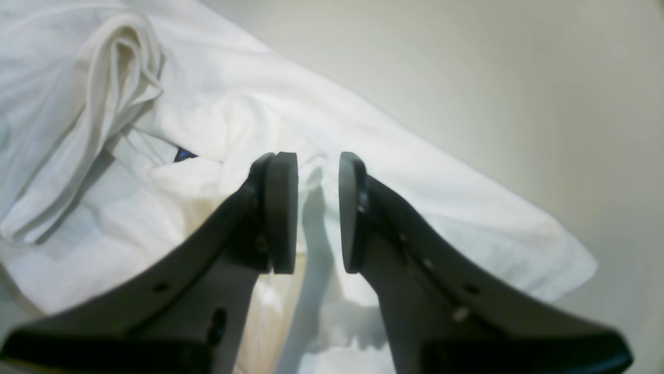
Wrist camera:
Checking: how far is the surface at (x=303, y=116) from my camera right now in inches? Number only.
7.2
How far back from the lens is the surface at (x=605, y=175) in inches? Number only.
8.7
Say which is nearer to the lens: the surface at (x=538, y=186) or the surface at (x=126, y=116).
surface at (x=126, y=116)
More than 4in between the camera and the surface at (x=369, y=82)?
yes
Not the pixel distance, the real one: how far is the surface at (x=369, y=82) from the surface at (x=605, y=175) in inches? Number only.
7.9
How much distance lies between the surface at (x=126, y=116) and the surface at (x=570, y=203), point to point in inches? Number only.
12.3
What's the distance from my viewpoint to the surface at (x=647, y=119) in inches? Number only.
9.0
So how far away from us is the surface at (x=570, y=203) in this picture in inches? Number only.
8.5
